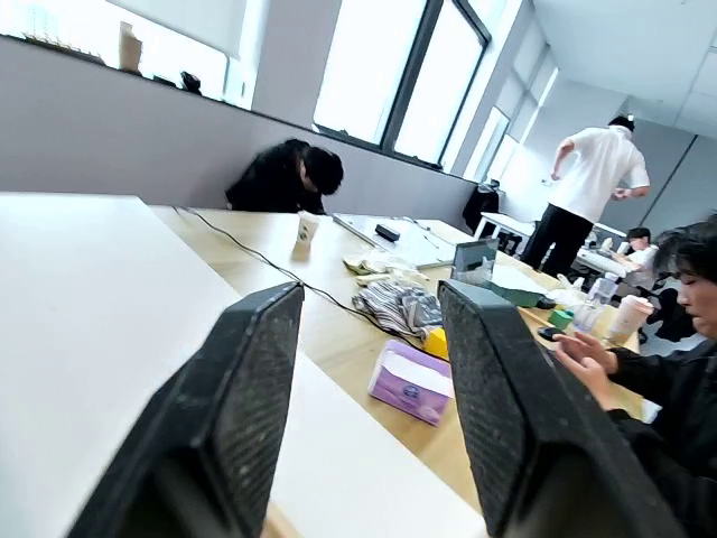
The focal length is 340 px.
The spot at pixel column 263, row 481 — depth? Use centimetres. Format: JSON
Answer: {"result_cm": 7.3}
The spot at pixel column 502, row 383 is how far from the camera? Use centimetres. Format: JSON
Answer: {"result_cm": 6.1}
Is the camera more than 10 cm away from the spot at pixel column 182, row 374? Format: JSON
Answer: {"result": false}
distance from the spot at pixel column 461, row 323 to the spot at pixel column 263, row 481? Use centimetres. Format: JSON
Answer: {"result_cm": 5.6}
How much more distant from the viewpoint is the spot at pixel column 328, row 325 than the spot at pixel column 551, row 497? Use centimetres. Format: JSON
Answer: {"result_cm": 68.0}
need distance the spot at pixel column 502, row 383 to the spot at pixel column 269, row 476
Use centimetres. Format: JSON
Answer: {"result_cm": 5.5}
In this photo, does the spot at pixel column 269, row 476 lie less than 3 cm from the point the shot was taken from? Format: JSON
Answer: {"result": false}
